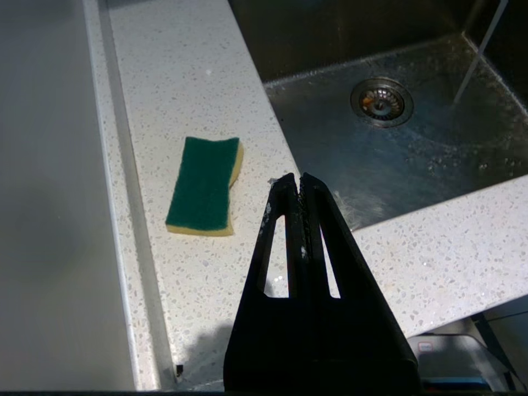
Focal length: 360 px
the sponge at <204, 184>, width
(Unit: m)
About 0.059 meters

How far away from the viewer does the sponge at <204, 184> sit, in m?
About 0.368 meters

